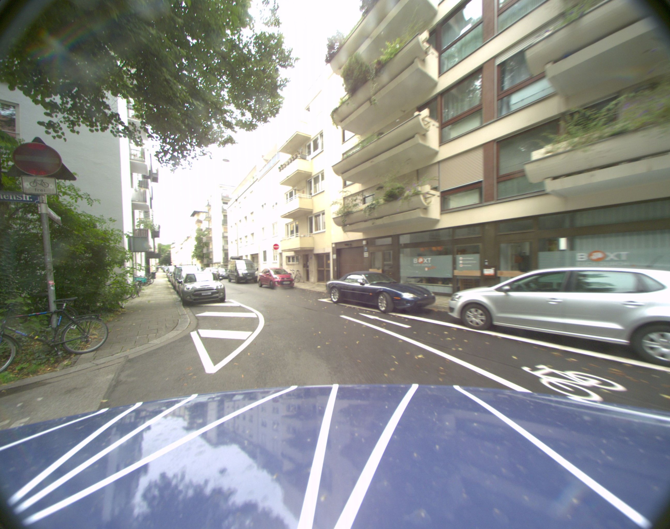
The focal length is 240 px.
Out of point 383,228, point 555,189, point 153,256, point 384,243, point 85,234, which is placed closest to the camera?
point 555,189

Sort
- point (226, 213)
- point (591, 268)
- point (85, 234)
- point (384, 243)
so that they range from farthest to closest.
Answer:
point (226, 213), point (384, 243), point (85, 234), point (591, 268)

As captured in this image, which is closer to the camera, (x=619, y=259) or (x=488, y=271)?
(x=619, y=259)

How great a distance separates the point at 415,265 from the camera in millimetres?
10662

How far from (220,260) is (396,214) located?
169ft

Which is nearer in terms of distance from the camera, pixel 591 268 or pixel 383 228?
pixel 591 268

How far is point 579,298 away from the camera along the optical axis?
4.03 metres

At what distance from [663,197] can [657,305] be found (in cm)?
384

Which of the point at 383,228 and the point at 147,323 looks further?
the point at 383,228

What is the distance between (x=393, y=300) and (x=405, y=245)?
542cm

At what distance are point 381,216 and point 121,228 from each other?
12269 millimetres

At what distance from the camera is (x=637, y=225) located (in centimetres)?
570

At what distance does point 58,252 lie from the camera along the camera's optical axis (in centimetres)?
620

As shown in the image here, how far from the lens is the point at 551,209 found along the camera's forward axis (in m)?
6.75

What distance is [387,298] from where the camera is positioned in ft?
23.5

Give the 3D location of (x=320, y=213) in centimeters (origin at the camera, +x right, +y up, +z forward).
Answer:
(-113, 388, 1711)

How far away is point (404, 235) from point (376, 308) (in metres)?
4.80

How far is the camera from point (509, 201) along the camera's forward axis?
769cm

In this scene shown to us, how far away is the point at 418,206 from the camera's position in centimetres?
844

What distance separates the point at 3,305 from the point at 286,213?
1585cm

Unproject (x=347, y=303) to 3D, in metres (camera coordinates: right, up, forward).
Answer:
(0.42, -1.33, 8.68)

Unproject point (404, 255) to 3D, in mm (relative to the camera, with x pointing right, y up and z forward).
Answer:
(3381, 583, 11678)

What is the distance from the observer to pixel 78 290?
21.5 feet
